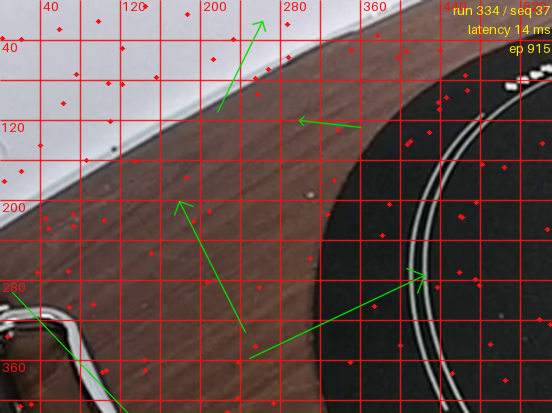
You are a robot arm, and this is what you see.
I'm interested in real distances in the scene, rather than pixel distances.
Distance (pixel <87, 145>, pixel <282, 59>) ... 153 millimeters
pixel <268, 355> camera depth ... 309 millimeters
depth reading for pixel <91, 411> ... 307 millimeters
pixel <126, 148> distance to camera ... 484 millimeters
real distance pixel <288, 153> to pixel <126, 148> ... 128 millimeters
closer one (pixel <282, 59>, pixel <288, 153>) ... pixel <288, 153>
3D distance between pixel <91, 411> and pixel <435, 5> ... 394 millimeters
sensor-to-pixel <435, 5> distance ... 529 millimeters
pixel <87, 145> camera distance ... 478 millimeters
